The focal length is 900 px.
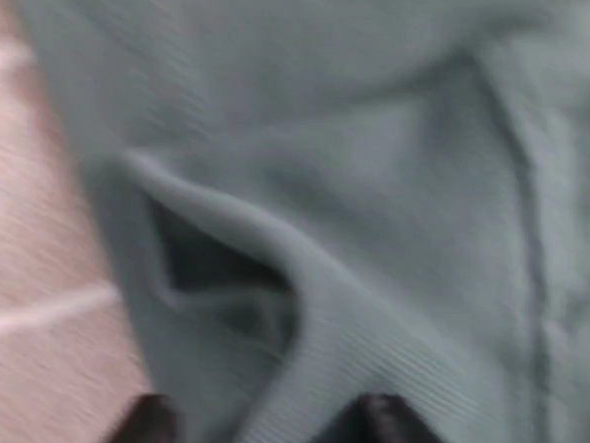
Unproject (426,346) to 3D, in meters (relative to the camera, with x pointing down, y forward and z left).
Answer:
(0.019, 0.135, -0.019)

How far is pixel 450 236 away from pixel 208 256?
37 mm

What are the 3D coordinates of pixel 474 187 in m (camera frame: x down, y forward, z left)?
(-0.005, 0.134, -0.026)

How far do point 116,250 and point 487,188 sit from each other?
2.25 inches

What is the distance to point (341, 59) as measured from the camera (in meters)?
0.133

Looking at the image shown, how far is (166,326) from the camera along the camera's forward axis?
141 millimetres

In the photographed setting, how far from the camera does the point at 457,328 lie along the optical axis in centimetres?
13.7

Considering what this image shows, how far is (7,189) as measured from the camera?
13.8 centimetres

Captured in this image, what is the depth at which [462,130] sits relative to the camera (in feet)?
0.437

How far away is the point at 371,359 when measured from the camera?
0.128 metres

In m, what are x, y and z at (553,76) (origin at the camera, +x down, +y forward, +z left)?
(-0.021, 0.130, -0.037)

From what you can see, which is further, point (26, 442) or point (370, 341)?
point (26, 442)

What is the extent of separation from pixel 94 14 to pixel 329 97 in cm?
3.7

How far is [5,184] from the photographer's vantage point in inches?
5.42

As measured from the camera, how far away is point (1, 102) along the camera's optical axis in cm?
13.4

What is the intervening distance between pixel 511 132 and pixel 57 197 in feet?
0.226

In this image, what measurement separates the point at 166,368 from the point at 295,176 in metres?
0.037

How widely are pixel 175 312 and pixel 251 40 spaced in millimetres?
44

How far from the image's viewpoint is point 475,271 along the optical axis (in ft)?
0.447
